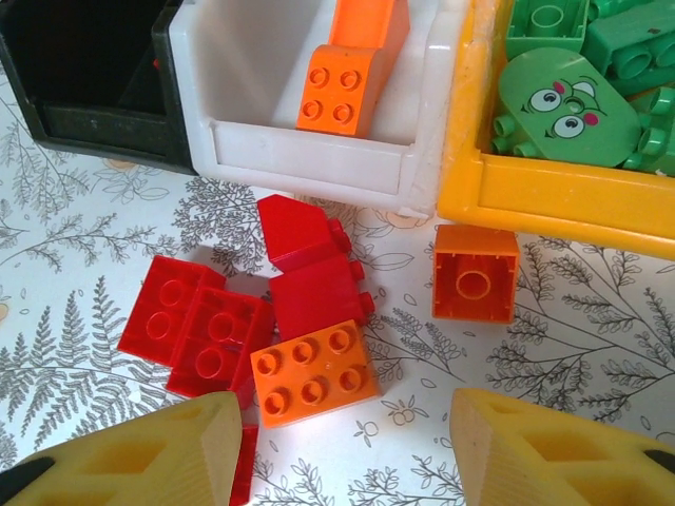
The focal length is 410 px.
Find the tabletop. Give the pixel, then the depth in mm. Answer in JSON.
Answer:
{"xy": [84, 264], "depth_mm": 242}

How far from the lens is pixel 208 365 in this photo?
7.01 inches

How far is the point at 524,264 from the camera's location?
18.1 centimetres

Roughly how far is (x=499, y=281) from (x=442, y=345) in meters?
0.037

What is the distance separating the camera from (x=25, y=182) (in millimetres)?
280

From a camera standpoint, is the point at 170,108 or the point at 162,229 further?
the point at 162,229

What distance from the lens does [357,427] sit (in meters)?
0.174

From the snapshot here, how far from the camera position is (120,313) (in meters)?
0.224

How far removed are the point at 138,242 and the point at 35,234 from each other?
82 millimetres

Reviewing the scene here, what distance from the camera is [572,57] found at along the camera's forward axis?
0.555ft

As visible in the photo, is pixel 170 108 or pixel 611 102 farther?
pixel 170 108

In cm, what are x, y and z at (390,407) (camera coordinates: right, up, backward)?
(2.1, -6.5, -17.4)

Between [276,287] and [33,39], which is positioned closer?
[276,287]

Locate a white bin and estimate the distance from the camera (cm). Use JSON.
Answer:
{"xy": [306, 147], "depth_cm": 17.9}

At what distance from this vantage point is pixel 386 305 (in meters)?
0.189

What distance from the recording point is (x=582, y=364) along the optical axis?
162mm

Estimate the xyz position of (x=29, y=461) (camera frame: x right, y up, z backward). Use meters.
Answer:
(-0.049, -0.032, -0.063)

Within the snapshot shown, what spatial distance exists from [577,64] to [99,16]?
274mm

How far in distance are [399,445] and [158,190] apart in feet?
0.638
